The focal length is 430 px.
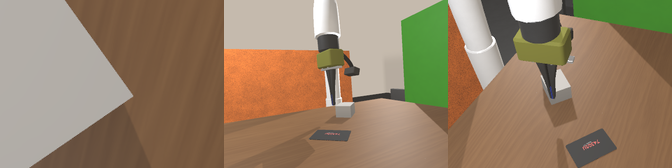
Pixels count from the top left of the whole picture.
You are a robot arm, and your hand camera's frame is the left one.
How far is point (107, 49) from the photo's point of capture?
138 mm

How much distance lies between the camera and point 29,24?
9.4cm

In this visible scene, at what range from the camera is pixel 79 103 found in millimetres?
102

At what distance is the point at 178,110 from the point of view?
150 millimetres

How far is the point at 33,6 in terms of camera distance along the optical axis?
9.3 centimetres

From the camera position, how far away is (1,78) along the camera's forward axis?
96mm
